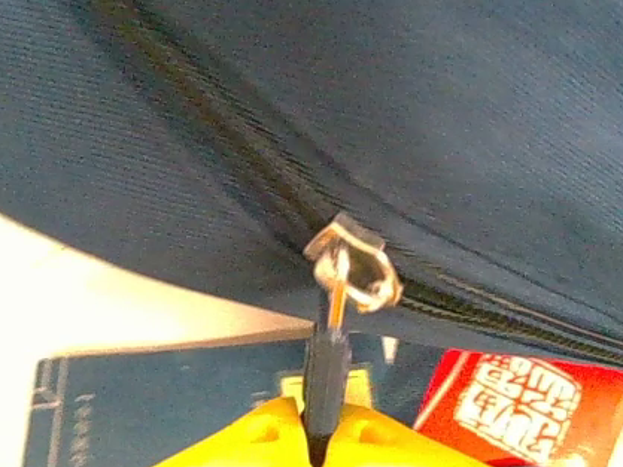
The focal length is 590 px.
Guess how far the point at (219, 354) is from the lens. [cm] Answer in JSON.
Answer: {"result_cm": 21.7}
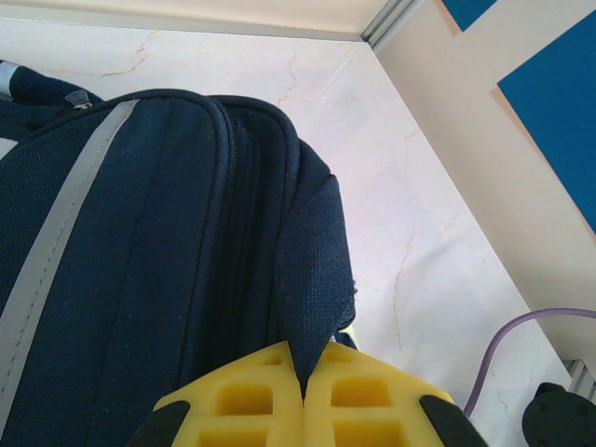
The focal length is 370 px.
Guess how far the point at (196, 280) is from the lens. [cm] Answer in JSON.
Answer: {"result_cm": 11.4}
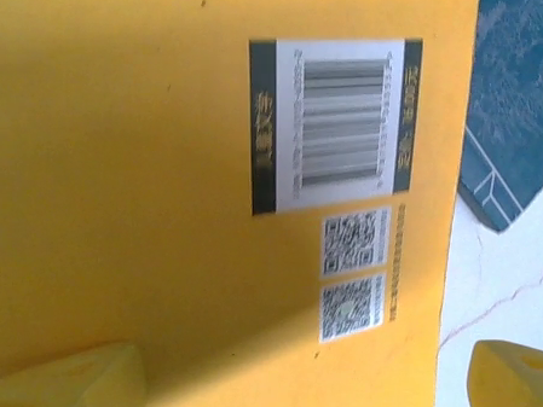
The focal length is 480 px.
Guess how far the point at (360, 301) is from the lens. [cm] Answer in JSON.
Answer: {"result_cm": 11.4}
